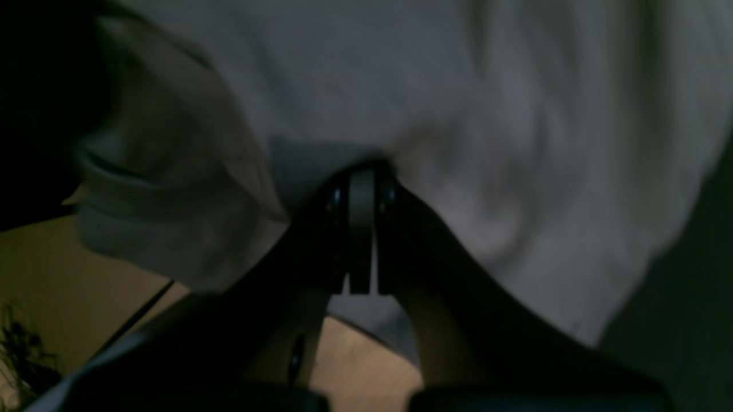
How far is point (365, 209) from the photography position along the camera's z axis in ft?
0.30

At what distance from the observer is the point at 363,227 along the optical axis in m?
0.09

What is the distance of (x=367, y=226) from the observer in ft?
0.30
